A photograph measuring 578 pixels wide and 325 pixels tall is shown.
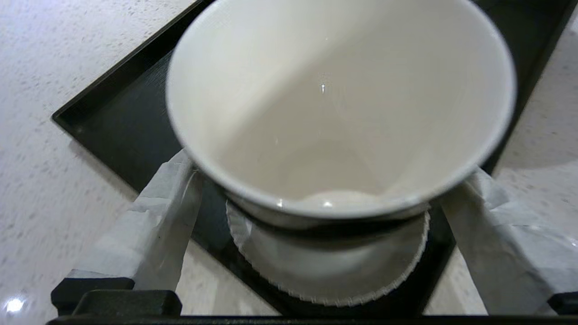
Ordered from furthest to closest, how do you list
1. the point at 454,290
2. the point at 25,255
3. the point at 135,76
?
the point at 135,76
the point at 25,255
the point at 454,290

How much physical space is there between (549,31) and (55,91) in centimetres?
39.5

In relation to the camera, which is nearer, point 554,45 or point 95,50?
point 554,45

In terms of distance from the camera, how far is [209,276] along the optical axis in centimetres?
17.2

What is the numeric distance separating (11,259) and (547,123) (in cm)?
36.4

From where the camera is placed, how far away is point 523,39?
0.218m

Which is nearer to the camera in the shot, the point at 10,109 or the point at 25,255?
the point at 25,255

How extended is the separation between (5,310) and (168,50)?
210 mm

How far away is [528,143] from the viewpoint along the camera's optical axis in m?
0.189

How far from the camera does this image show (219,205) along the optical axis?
181 mm

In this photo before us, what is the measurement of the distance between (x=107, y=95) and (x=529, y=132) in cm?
30.7

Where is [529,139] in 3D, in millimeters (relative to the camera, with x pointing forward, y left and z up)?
(190, -155, 18)

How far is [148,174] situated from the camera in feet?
0.665

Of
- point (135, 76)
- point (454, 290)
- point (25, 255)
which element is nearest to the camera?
point (454, 290)

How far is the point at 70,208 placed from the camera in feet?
0.669

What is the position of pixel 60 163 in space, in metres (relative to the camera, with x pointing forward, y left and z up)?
(0.221, 0.175, 0.002)

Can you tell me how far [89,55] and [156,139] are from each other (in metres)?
0.124

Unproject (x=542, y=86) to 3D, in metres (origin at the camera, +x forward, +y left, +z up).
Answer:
(0.205, -0.177, 0.057)

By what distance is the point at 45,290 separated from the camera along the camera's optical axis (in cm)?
18.0

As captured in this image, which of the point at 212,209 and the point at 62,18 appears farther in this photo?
the point at 62,18

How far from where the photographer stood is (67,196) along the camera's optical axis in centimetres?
20.9

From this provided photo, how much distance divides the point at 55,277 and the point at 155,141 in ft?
0.348

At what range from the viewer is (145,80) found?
0.794 ft
